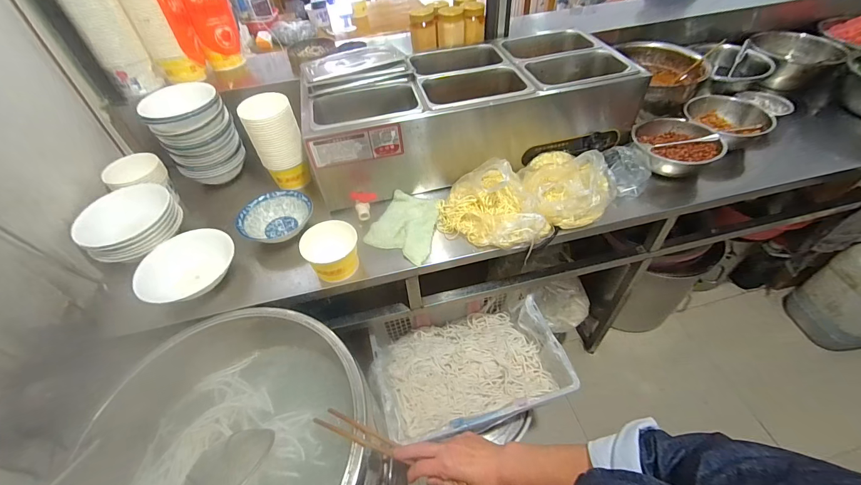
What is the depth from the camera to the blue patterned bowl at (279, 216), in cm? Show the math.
Edge pixels: (236, 216), (311, 216)
True size across the line of sight: about 18.5 cm
Size in pixels = 311 - 236 = 75 px
Focal length: about 360 px
Depth = focal length * true size / size in pixels = 360 * 18.5 / 75 = 88.8 cm
